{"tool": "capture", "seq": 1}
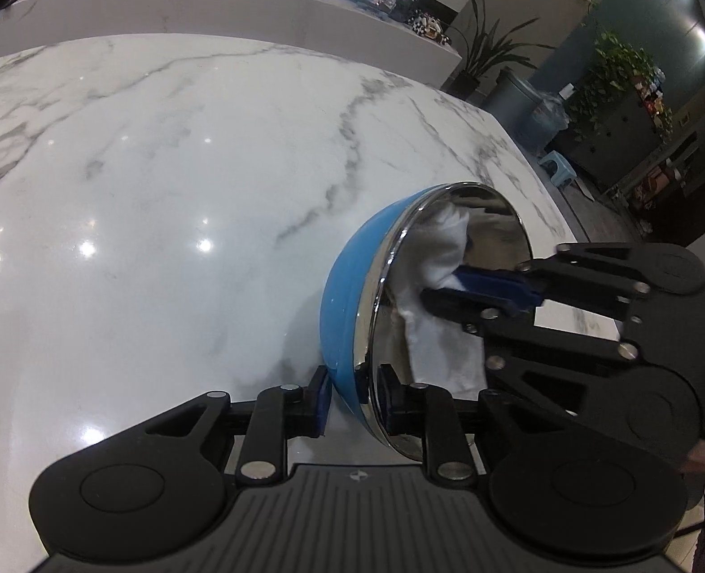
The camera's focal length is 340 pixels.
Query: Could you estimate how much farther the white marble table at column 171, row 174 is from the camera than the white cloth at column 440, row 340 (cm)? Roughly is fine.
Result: 3 centimeters
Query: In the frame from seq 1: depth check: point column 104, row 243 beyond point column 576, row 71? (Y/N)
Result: N
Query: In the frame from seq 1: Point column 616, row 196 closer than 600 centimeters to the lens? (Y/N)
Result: Y
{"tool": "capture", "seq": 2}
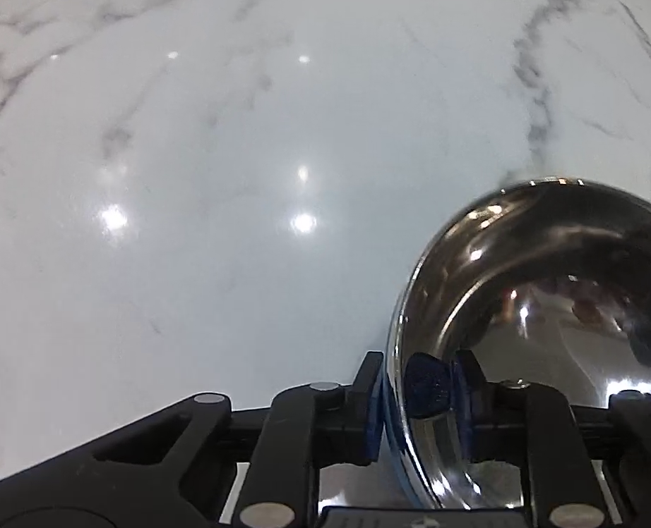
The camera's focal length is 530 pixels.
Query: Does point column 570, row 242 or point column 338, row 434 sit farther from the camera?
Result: point column 570, row 242
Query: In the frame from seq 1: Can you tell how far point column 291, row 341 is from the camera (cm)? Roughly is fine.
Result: 18 centimeters
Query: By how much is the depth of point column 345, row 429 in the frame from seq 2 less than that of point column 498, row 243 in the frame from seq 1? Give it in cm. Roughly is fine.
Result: 7 centimeters
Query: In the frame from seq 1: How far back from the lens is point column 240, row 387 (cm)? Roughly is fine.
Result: 16 centimeters
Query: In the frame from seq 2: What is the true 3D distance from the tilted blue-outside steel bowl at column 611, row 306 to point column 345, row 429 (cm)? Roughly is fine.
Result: 11 centimeters
